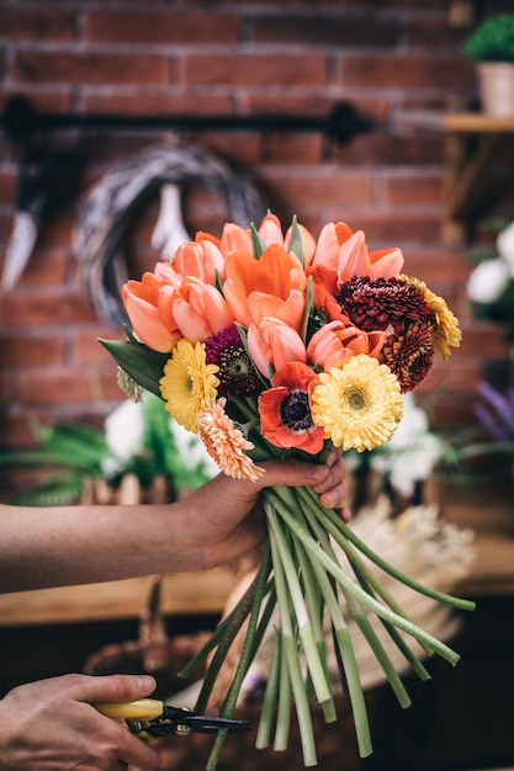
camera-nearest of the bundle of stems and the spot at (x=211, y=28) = The bundle of stems.
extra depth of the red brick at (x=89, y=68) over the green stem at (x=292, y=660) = 0.81 m.
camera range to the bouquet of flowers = 1.02 m.
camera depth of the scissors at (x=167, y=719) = 1.09 m.
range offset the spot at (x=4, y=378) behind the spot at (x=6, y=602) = 0.33 m.
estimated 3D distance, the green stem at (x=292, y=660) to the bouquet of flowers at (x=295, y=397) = 0.22 m.
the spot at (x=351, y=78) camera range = 1.94 m.
